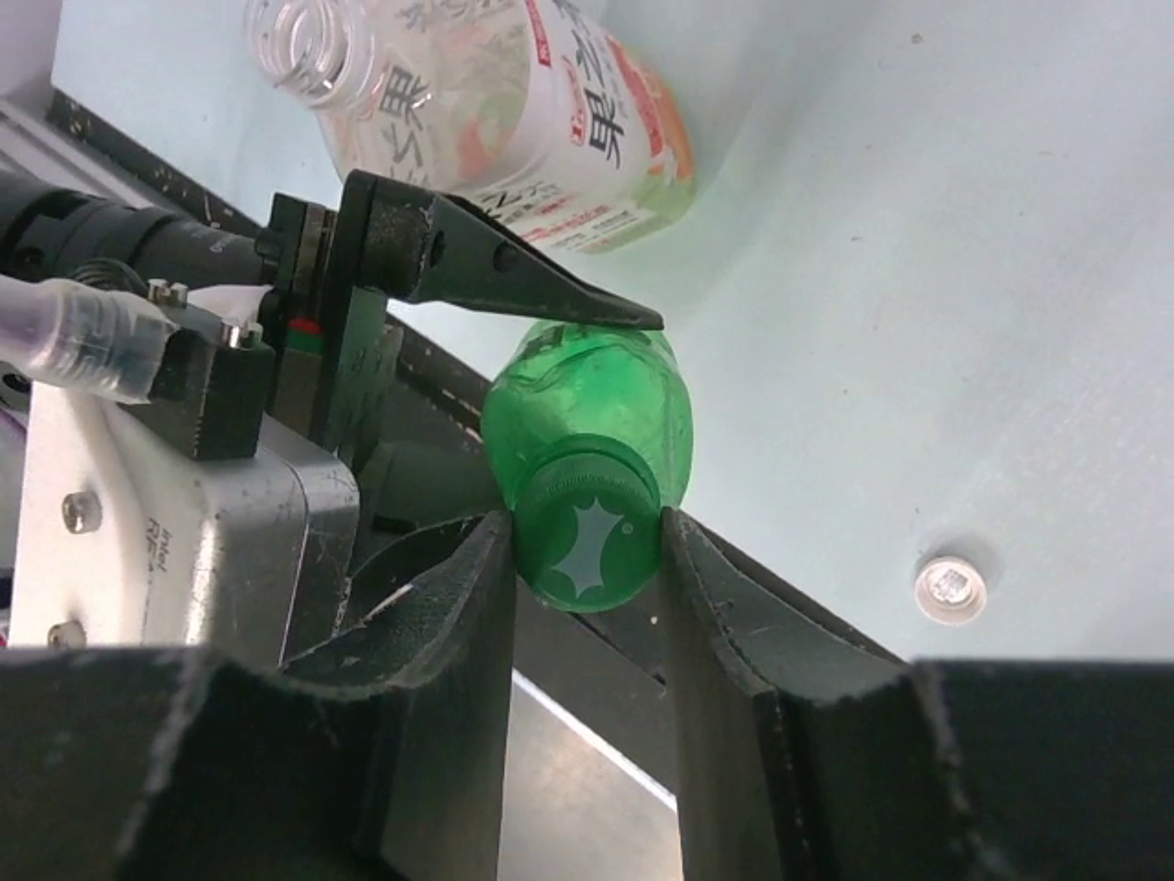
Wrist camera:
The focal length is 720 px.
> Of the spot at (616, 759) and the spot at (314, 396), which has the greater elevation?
the spot at (314, 396)
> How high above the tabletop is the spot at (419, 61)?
19.4 cm
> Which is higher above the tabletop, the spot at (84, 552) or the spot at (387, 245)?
the spot at (84, 552)
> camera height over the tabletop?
36.8 cm
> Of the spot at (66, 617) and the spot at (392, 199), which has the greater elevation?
the spot at (66, 617)
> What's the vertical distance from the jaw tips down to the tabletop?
23.7 cm
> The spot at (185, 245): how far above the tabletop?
25.3 cm
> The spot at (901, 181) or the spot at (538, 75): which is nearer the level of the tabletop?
the spot at (901, 181)
